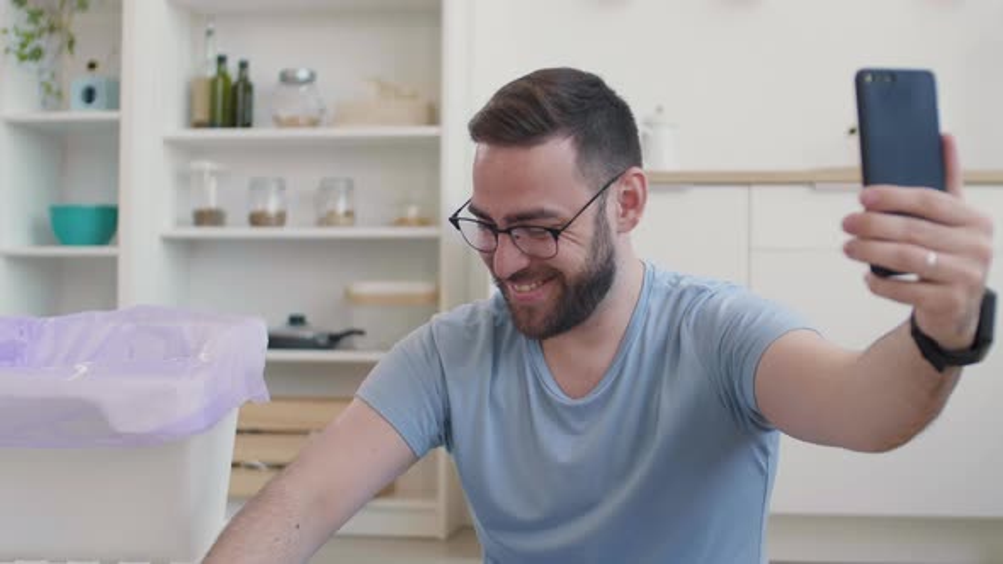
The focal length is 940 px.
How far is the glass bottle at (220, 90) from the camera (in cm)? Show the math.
Edges: (222, 53), (220, 127)
Actual size ≈ 23.7 cm
Apparent size = √((222 − 220)² + (127 − 53)²) = 74 px
Depth = focal length × actual size / apparent size = 940 × 23.7 / 74 = 301.1 cm
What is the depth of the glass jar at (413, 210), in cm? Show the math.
Edges: (393, 219), (434, 219)
Actual size ≈ 12.9 cm
Apparent size = 434 − 393 = 41 px
Depth = focal length × actual size / apparent size = 940 × 12.9 / 41 = 295.8 cm
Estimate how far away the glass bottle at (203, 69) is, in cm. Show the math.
Edges: (208, 22), (197, 127)
Actual size ≈ 34.1 cm
Apparent size = √((208 − 197)² + (127 − 22)²) = 106 px
Depth = focal length × actual size / apparent size = 940 × 34.1 / 106 = 302.4 cm
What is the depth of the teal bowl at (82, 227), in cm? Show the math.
Edges: (50, 224), (117, 224)
Actual size ≈ 21.5 cm
Apparent size = 117 − 50 = 67 px
Depth = focal length × actual size / apparent size = 940 × 21.5 / 67 = 301.6 cm
